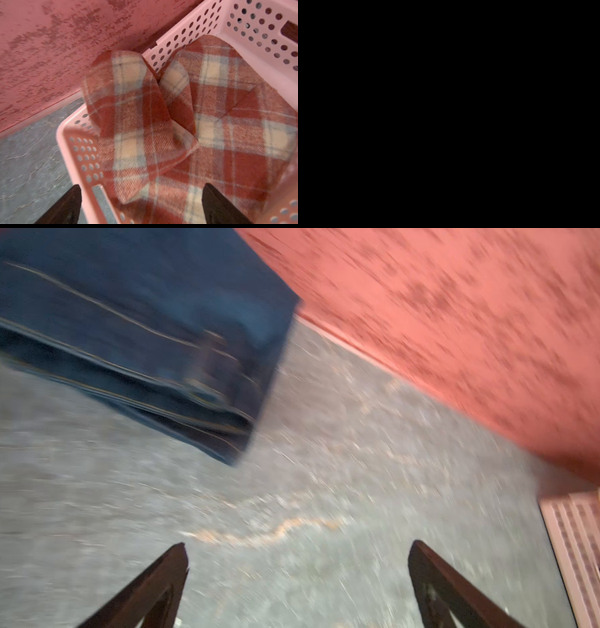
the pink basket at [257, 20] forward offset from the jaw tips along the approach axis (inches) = 7.1
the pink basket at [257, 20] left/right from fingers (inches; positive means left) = -7.0
